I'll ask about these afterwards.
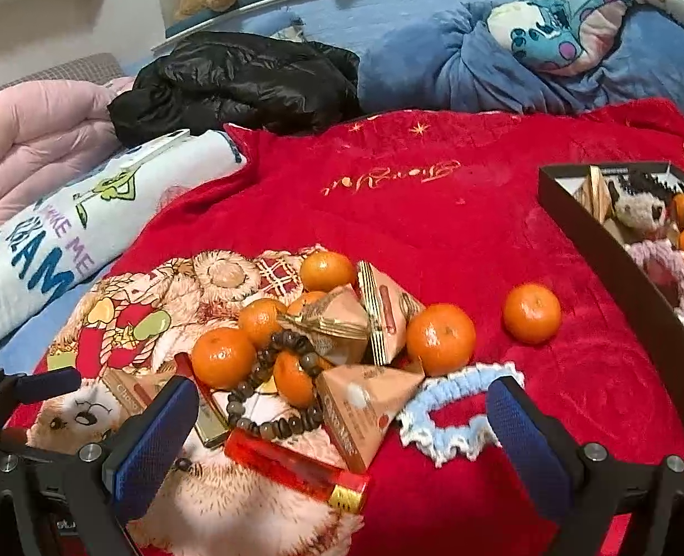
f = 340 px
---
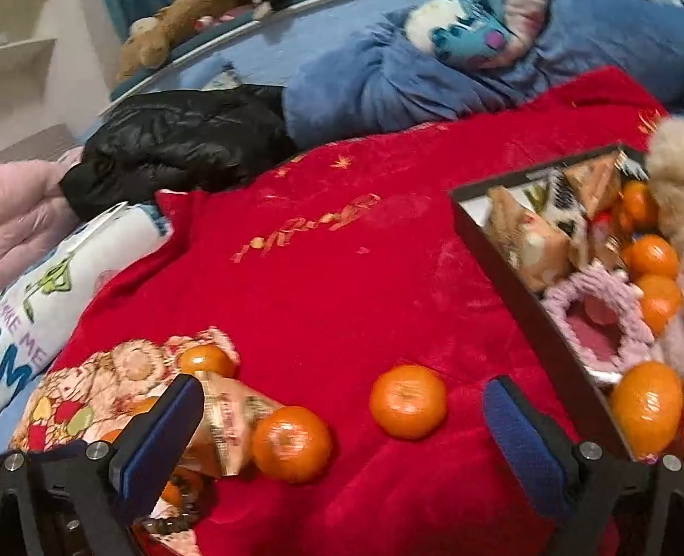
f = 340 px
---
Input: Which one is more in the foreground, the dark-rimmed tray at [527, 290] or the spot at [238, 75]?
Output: the dark-rimmed tray at [527, 290]
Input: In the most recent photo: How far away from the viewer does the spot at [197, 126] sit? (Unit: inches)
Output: 25.9 inches
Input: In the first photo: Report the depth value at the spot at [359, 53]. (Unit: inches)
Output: 41.4 inches
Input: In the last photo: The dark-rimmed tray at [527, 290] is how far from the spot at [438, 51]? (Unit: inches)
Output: 21.9 inches
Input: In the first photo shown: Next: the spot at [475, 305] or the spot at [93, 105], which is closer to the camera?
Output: the spot at [475, 305]
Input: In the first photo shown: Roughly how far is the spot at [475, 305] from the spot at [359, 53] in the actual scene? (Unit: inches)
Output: 46.1 inches
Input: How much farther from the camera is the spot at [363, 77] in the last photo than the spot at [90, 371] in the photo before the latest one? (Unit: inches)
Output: 14.7 inches
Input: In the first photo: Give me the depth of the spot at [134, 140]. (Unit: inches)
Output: 32.7 inches
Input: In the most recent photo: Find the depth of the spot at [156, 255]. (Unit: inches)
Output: 18.1 inches
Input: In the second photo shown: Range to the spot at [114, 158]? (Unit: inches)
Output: 25.5 inches
